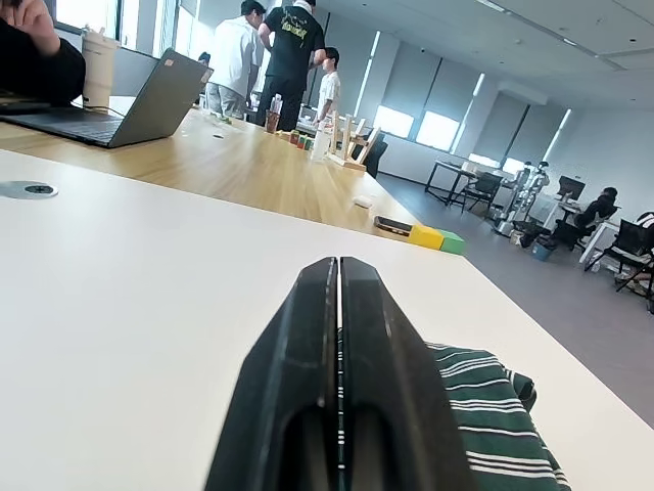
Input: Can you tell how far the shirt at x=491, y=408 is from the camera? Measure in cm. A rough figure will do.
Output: 20 cm
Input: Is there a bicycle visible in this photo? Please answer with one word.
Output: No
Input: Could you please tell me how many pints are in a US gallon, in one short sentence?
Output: There are eight pints in a US gallon.
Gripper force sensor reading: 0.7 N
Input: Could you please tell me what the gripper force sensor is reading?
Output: 0.7 N
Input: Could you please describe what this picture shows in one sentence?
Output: A black gripper points over a white tabletop towards a striped green fabric item, with a laptop, a long wooden table and several people in a bright office-like room beyond.
